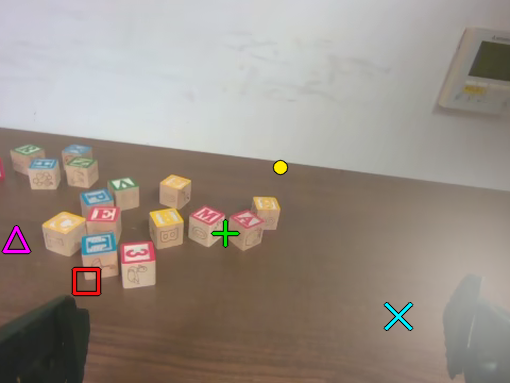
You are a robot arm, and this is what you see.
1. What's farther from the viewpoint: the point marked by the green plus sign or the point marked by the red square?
The point marked by the green plus sign
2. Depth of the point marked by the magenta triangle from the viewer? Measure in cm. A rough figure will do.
36 cm
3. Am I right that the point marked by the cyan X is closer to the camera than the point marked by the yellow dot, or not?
Yep
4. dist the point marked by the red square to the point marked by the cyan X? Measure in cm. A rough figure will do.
31 cm
